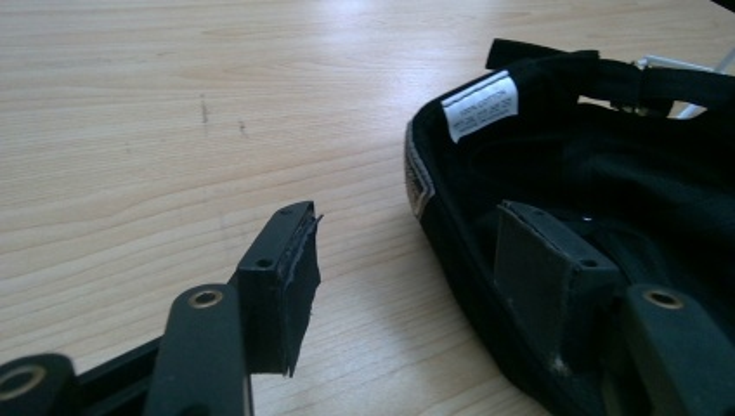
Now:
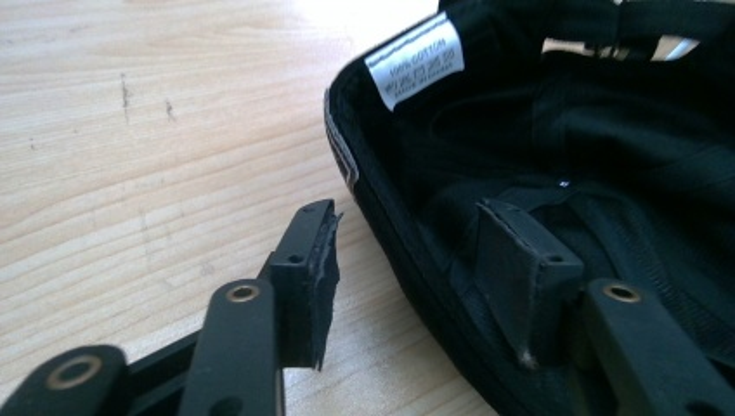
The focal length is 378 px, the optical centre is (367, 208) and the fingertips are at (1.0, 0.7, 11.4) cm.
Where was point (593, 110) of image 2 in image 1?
[617, 156]
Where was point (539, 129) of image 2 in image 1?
[569, 169]
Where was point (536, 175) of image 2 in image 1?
[563, 210]
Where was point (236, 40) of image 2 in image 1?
[299, 73]
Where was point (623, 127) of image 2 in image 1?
[642, 173]
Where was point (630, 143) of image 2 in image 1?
[648, 186]
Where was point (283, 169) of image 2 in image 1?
[342, 186]
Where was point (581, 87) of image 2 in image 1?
[607, 138]
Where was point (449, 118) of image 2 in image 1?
[489, 155]
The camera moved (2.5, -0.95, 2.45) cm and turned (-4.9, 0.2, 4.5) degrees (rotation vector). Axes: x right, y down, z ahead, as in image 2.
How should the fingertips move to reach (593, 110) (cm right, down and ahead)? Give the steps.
Same point in image 1: (617, 156)
Lens distortion: small, but the shift is too small to rely on once the turn is undone
Depth by eye ≈ 16.7 cm
Right of the camera = (x - centre x) · depth / focal length = (593 - 367) · 16.7 / 378 = 10.0 cm
Down from the camera = (y - centre y) · depth / focal length = (110 - 208) · 16.7 / 378 = -4.3 cm
From the fingertips = (right, down, depth) - fingertips = (10.0, -4.3, 16.7) - (1.0, 0.7, 11.4) = (9.0, -5.0, 5.3) cm
Would the fingertips close on that exact spot? no
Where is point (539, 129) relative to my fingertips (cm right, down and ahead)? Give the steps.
Same point in image 1: (569, 169)
Lens distortion: small
With the camera's turn undone = (569, 169) rotated by (4.9, -0.2, -4.5) degrees = (565, 120)
Disparity in x = 565 - 539 = 26 px
Pixels from centre = 565 - 367 = 198 px
Depth = (focal length · move right - pixels from centre · move ahead) / disparity = (378 · 2.5 - 198 · 2.45) / 26 = (945 - 485.1) / 26 = 459.9 / 26 = 17.7 cm
Right of the camera = (x - centre x) · depth / focal length = (539 - 367) · 17.7 / 378 = 8.1 cm
Down from the camera = (y - centre y) · depth / focal length = (129 - 208) · 17.7 / 378 = -3.7 cm
From the fingertips = (right, down, depth) - fingertips = (8.1, -3.7, 17.7) - (1.0, 0.7, 11.4) = (7.1, -4.4, 6.3) cm
Would the fingertips close on that exact spot? no
